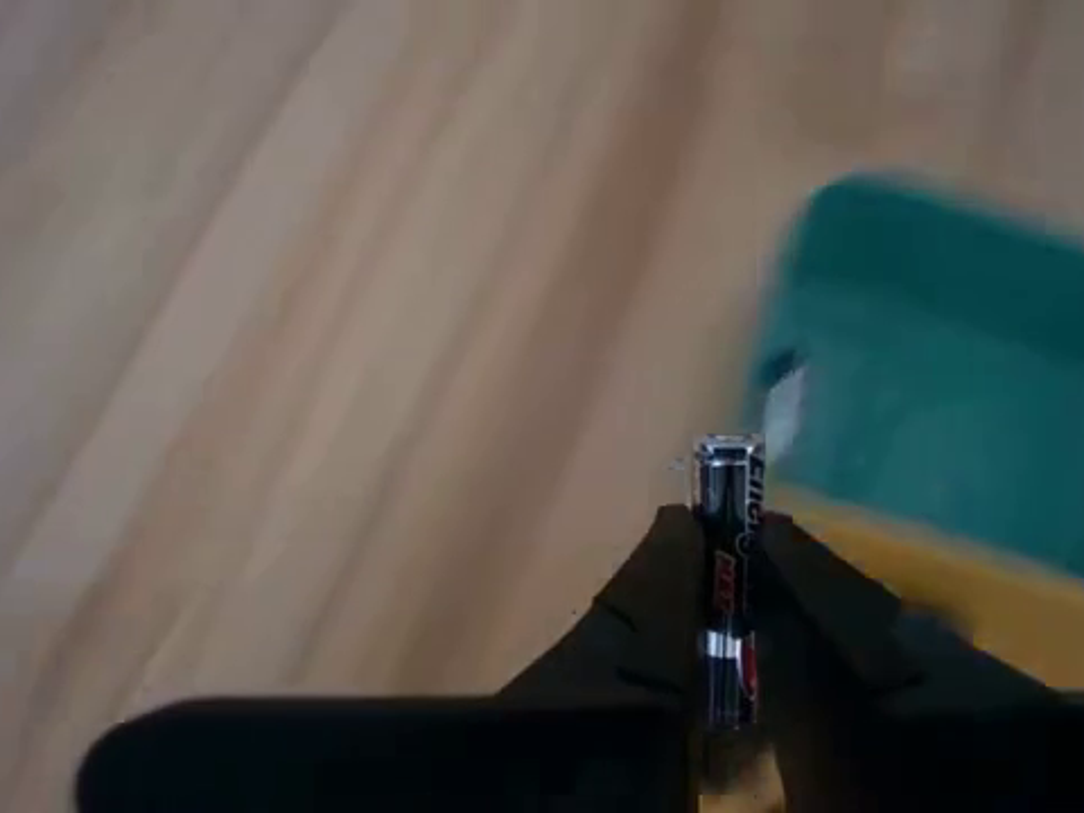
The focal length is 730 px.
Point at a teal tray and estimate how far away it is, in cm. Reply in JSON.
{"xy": [1026, 364], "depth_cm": 26.8}
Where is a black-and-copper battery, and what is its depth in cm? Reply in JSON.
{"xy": [726, 452], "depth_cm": 9.9}
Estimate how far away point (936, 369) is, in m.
0.264
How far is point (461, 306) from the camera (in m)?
0.248
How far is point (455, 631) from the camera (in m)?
0.225
